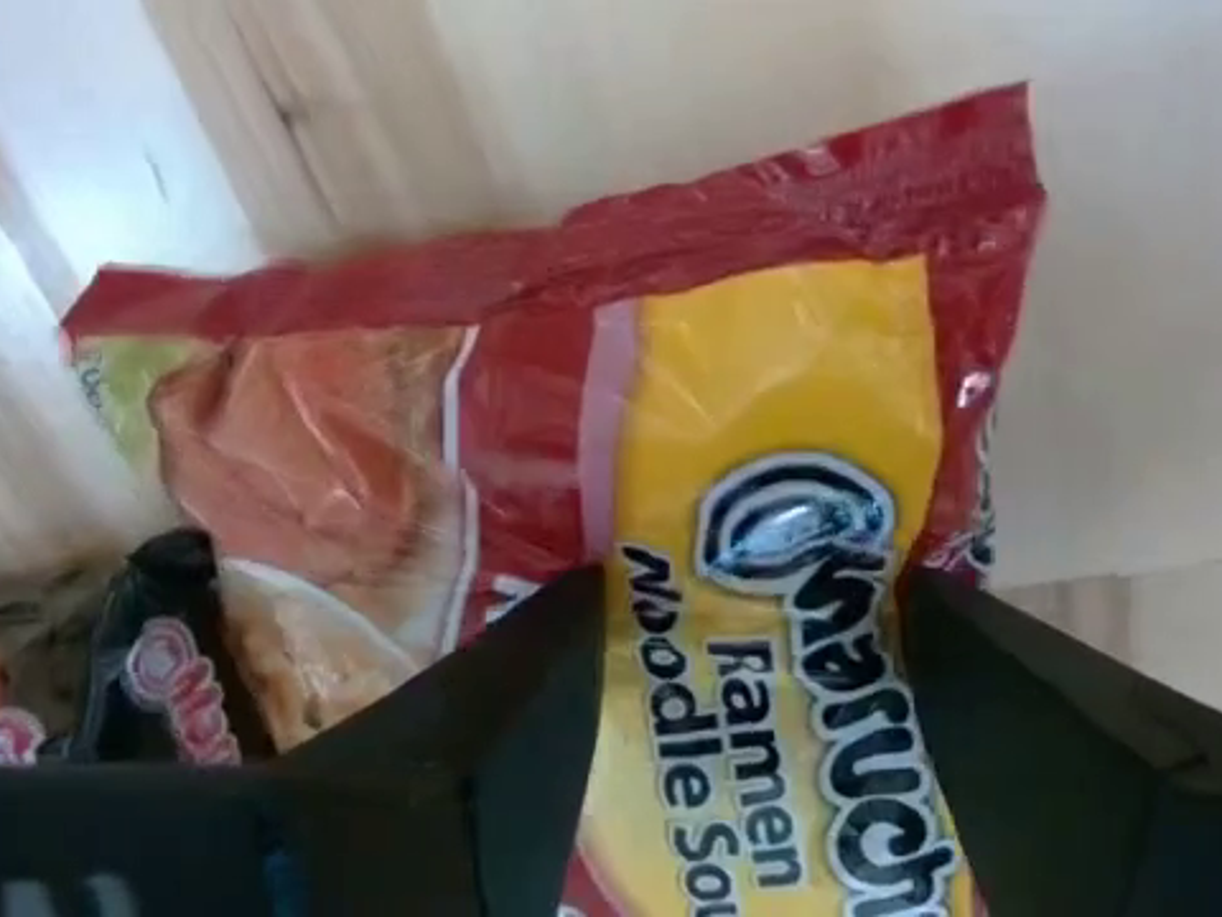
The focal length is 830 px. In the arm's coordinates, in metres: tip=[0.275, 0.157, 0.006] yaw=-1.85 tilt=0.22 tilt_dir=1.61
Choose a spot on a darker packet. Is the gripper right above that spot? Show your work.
Darker packet: at (146, 689)
Spot straight below the gripper: (760, 607)
Error right in the picture ≈ -0.081 m
Error up in the picture ≈ -0.012 m
Picture right, in the arm's axes = (cos(yaw), sin(yaw)) = (cos(-1.85), sin(-1.85)) = (-0.276, -0.961)
Picture up, in the arm's axes = (-sin(yaw), cos(yaw)) = (0.961, -0.276)
Move = error right × picture right + error up × picture up = -0.081 × (-0.276, -0.961) + (-0.012) × (0.961, -0.276) = (0.011, 0.081) m
Goal = tip + move = (0.275, 0.157) + (0.011, 0.081) = (0.286, 0.238) m
Distance to move = √(0.011² + 0.081²) = 0.082 m
Lined up (within 0.02 m)? 0.082 ≥ 0.02, so no
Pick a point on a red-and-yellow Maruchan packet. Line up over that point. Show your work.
Red-and-yellow Maruchan packet: at (696, 485)
Spot straight below the gripper: (760, 607)
Error right in the picture ≈ -0.006 m
Error up in the picture ≈ 0.023 m
Picture right, in the arm's axes = (cos(yaw), sin(yaw)) = (cos(-1.85), sin(-1.85)) = (-0.276, -0.961)
Picture up, in the arm's axes = (-sin(yaw), cos(yaw)) = (0.961, -0.276)
Move = error right × picture right + error up × picture up = -0.006 × (-0.276, -0.961) + 0.023 × (0.961, -0.276) = (0.024, -0.001) m
Goal = tip + move = (0.275, 0.157) + (0.024, -0.001) = (0.299, 0.156) m
Distance to move = √(0.024² + (-0.001)²) = 0.024 m
Already lined up (within 0.02 m)? 0.024 ≥ 0.02, so no
